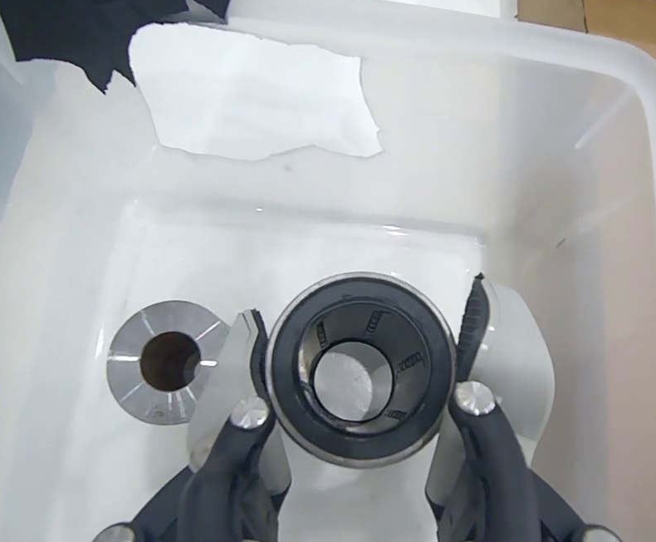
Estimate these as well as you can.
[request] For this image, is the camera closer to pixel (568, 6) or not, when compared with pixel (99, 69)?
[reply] nope
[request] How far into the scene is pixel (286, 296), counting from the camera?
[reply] It's about 181 mm away.
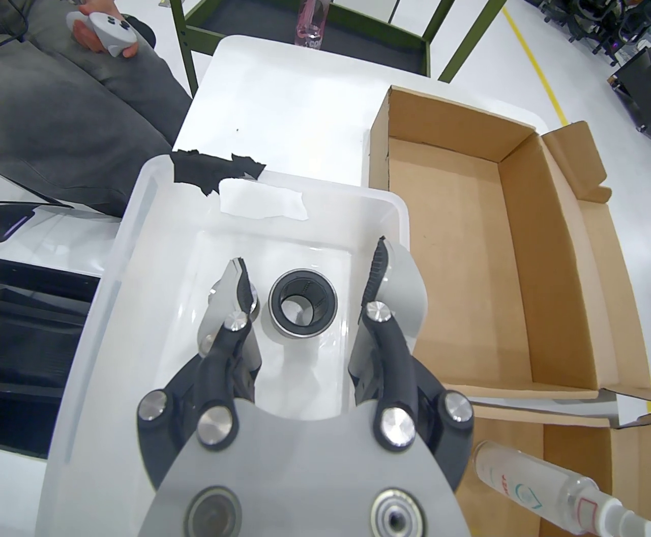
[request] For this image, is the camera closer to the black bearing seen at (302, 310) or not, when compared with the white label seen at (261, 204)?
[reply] nope
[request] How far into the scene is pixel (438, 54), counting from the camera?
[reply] It's about 1578 mm away.
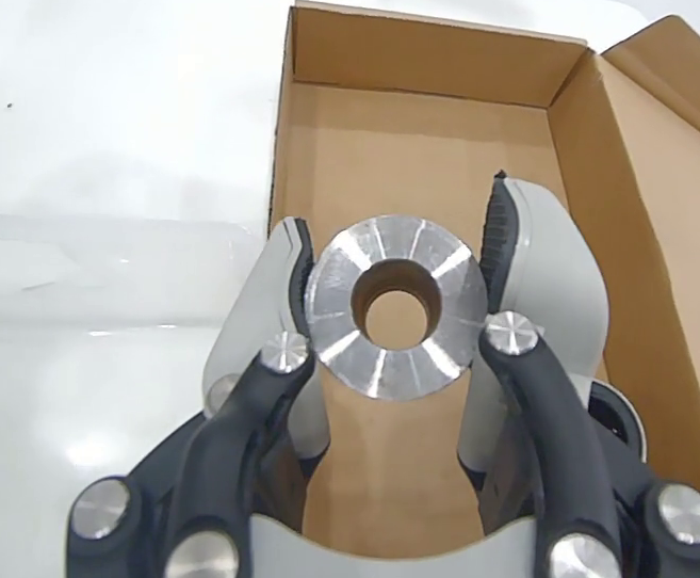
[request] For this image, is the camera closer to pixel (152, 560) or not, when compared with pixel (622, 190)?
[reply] yep
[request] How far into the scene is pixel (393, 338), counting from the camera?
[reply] It's about 300 mm away.
